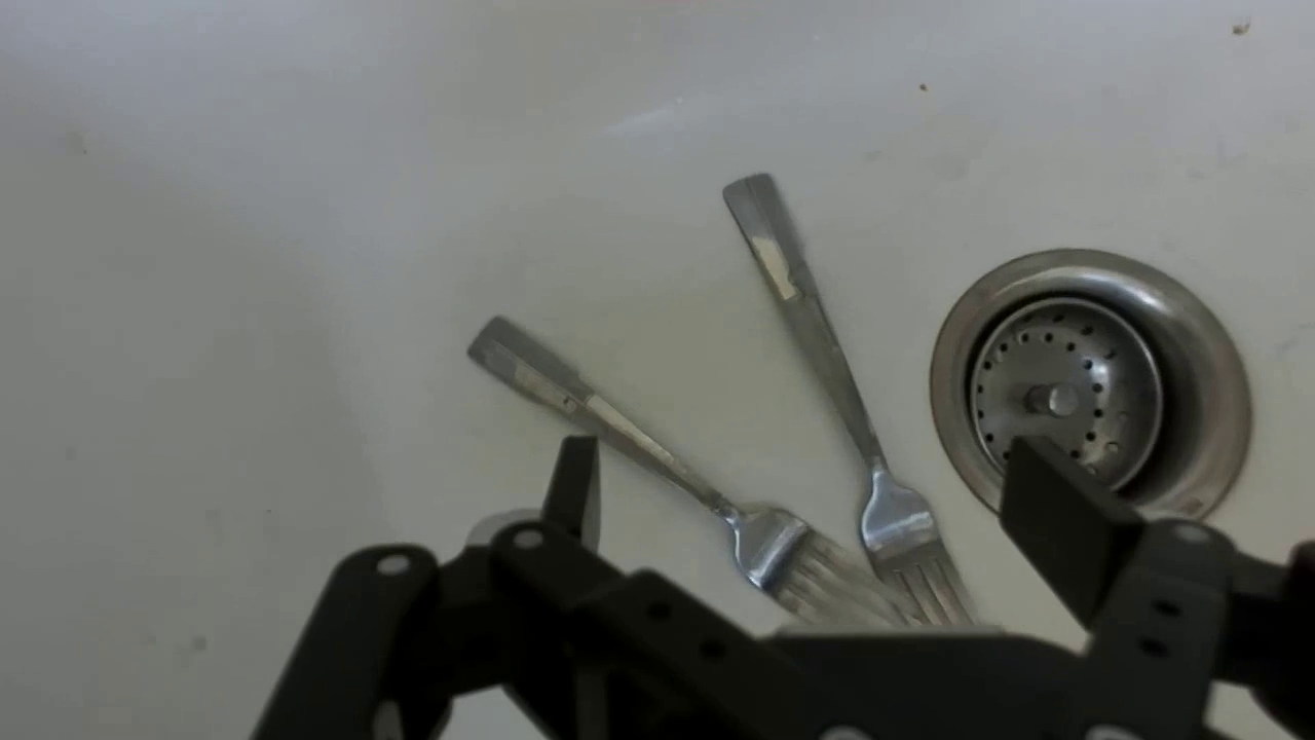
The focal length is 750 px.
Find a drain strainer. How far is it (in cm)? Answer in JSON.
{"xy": [1065, 373], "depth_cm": 29.1}
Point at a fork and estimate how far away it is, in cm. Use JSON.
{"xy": [897, 522], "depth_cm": 26.6}
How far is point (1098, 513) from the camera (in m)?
0.126
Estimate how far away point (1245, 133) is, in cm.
29.1
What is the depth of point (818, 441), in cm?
27.6
